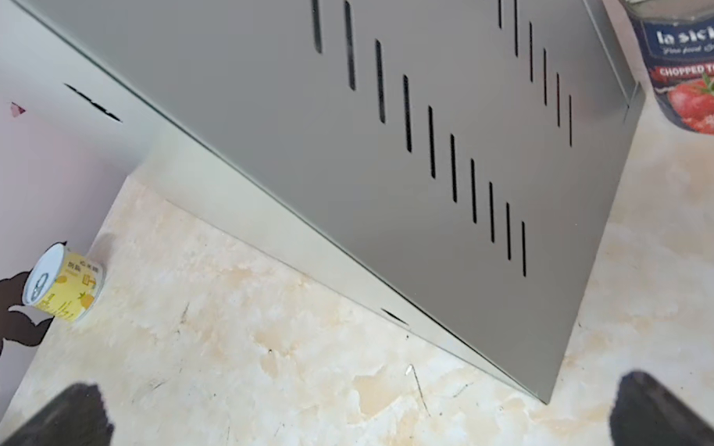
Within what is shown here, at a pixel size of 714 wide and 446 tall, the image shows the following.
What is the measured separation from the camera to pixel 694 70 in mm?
289

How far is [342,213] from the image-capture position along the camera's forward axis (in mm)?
189

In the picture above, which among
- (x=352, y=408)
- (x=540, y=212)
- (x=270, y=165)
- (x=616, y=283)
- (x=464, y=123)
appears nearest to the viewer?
(x=270, y=165)

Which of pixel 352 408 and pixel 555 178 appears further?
pixel 352 408

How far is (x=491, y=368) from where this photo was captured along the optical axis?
299 millimetres

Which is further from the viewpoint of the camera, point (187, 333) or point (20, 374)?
point (20, 374)

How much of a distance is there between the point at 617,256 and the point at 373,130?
22.6cm

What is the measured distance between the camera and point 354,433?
408 millimetres

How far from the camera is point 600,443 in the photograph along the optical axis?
1.035 ft

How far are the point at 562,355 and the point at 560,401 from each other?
0.076 feet

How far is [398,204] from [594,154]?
0.181 m

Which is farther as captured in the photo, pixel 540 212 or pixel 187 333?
pixel 187 333

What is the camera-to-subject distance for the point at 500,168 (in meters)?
0.257

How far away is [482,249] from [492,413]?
0.456 ft

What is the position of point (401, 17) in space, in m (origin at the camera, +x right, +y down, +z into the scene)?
(0.017, -0.073, 0.189)

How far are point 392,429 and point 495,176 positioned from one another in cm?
20.5

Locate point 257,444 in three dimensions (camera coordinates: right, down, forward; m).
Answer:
(-0.079, 0.156, 0.458)

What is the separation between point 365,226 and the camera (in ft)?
0.655

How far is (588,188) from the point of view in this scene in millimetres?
329

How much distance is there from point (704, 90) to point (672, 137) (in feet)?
0.171

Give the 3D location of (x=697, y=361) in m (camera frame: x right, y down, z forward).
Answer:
(0.181, 0.065, 0.301)

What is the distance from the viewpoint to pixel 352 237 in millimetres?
196

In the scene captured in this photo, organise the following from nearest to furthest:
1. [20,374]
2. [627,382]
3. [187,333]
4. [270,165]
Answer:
[627,382] < [270,165] < [187,333] < [20,374]
